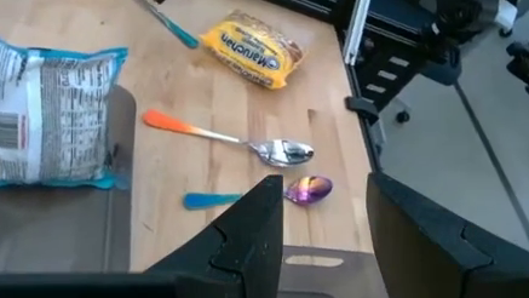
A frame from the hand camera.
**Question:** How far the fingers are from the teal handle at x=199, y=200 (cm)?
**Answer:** The distance separating the teal handle at x=199, y=200 from the fingertips is 31.6 centimetres.

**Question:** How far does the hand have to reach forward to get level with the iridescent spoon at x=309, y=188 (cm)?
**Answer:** Looking down the gripper's axis, the fingertips are behind the iridescent spoon at x=309, y=188 by 30.0 centimetres.

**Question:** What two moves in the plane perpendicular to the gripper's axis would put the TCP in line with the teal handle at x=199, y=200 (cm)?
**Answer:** Aligning the claw with the teal handle at x=199, y=200 in the gripper frame takes 10.1 centimetres to the left and 16.1 centimetres down.

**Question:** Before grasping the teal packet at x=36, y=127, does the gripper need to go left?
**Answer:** Yes

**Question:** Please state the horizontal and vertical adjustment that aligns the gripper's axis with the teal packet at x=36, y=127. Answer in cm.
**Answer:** To center the teal packet at x=36, y=127 on the tool axis, the gripper moves 20.1 centimetres to the left and 5.3 centimetres down.

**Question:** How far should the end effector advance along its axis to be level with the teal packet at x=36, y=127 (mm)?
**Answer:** In the gripper's forward direction, the gap from the tips to the teal packet at x=36, y=127 measures 179 millimetres.

